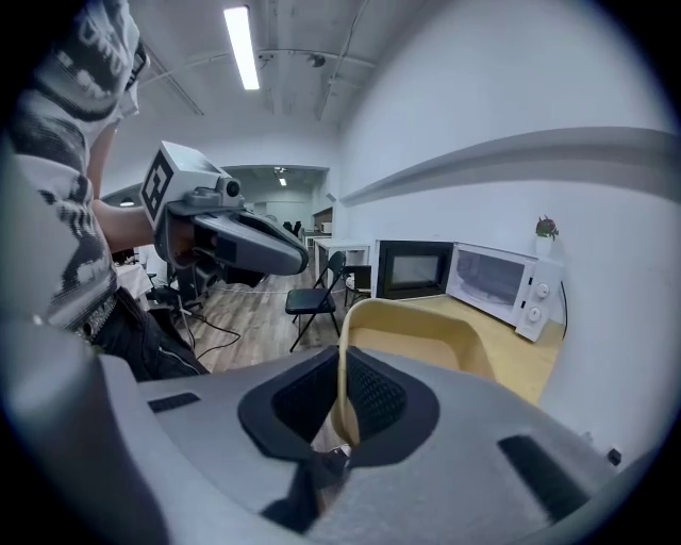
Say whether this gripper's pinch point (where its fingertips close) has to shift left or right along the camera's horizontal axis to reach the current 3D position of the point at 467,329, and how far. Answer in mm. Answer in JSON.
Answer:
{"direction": "right", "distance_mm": 148}

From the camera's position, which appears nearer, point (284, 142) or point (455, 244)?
point (455, 244)

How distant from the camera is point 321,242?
2374 millimetres

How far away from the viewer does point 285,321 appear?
1658mm

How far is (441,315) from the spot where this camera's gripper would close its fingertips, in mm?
117

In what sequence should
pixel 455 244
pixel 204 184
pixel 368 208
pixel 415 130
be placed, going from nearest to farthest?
pixel 204 184
pixel 455 244
pixel 415 130
pixel 368 208

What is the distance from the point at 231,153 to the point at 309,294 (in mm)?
3293

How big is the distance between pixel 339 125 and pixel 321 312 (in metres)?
3.67

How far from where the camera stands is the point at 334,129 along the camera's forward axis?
2.70 metres

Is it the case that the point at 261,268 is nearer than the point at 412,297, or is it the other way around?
the point at 261,268

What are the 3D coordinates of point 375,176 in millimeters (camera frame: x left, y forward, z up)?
(-366, 1623, 1038)

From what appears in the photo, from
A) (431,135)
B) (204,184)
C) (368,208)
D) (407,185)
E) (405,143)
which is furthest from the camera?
(368,208)

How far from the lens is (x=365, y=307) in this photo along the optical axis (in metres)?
0.14

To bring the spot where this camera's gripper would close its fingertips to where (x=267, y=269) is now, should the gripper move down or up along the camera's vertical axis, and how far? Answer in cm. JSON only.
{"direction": "up", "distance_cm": 5.3}

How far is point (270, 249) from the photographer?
121 millimetres

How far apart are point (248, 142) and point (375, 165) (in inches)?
106.60

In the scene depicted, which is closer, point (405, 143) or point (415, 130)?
point (415, 130)

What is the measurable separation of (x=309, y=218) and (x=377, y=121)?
389.5cm

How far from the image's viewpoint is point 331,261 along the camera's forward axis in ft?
4.89

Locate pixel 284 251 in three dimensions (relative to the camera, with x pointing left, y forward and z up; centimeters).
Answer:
(4.7, 12.5, 1.4)

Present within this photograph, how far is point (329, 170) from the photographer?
2.96 metres

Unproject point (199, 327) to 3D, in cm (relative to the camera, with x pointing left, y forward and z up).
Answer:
(155.5, 135.2, -63.4)

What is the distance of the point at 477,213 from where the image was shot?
74.4 cm

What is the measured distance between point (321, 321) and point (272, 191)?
4621 millimetres

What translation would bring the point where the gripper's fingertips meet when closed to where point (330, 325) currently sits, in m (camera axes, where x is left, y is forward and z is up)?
(0.119, 1.549, -0.544)

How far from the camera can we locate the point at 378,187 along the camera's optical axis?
185.7cm

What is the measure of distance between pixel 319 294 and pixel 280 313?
74.3cm
